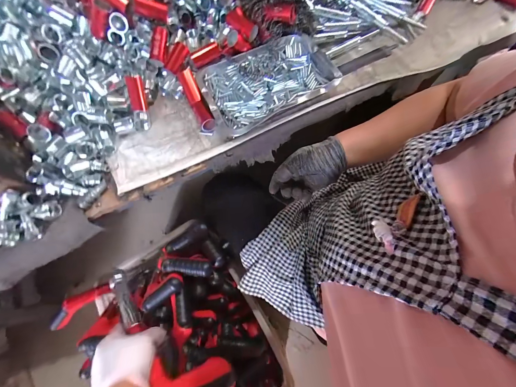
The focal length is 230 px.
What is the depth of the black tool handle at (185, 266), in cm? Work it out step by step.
Edge pixels: (159, 263), (213, 270)
Actual size ≈ 11.8 cm
Size in pixels = √((213 − 159)² + (270 − 263)²) = 54 px
Depth = focal length × actual size / size in pixels = 230 × 11.8 / 54 = 50.3 cm
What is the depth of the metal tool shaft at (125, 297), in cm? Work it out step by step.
Edge pixels: (118, 269), (133, 327)
Actual size ≈ 10.9 cm
Size in pixels = √((133 − 118)² + (327 − 269)²) = 60 px
Depth = focal length × actual size / size in pixels = 230 × 10.9 / 60 = 41.8 cm
